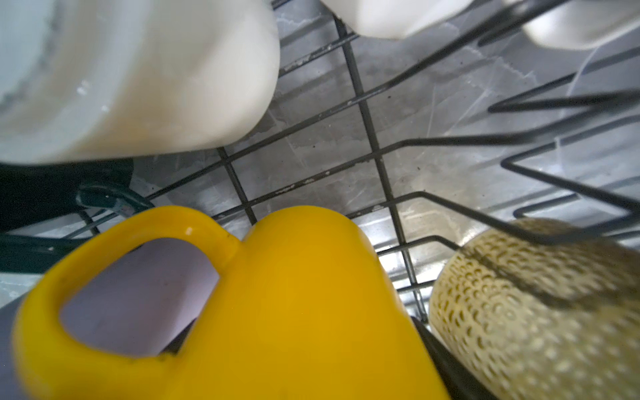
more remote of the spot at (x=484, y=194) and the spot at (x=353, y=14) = The spot at (x=484, y=194).
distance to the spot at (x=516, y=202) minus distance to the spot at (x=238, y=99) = 5.0 centimetres.
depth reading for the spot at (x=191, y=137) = 7.4 centimetres.
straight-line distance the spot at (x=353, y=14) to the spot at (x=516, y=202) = 13.2 centimetres.
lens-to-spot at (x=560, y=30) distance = 6.8 centimetres.
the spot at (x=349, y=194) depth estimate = 14.2 centimetres.
